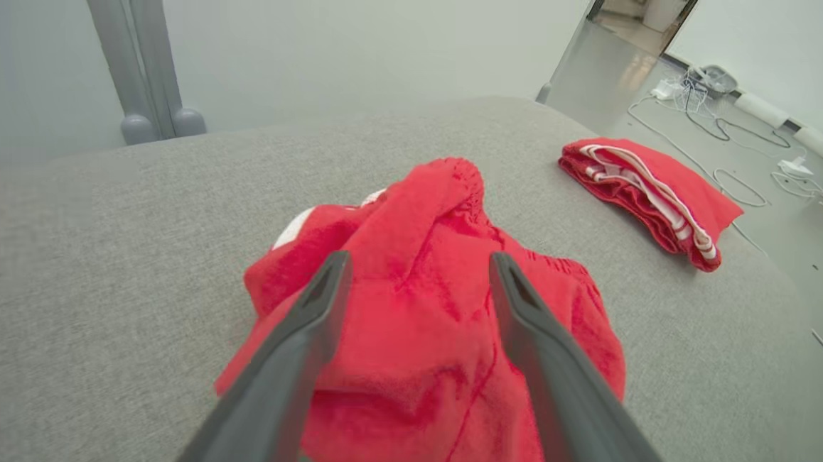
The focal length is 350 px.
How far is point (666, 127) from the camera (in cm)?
194.1
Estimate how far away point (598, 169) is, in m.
0.356
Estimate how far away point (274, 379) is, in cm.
6.5
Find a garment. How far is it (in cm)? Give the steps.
Position in the image: (629, 174)
Endpoints: (587, 139), (717, 239)
Apparent size = sqrt((717 - 587)^2 + (239 - 139)^2) = 164 px
Real size ≈ 15.2 cm
Distance from the camera = focal length * real size / apparent size = 350 * 15.2 / 164 = 32.4 cm
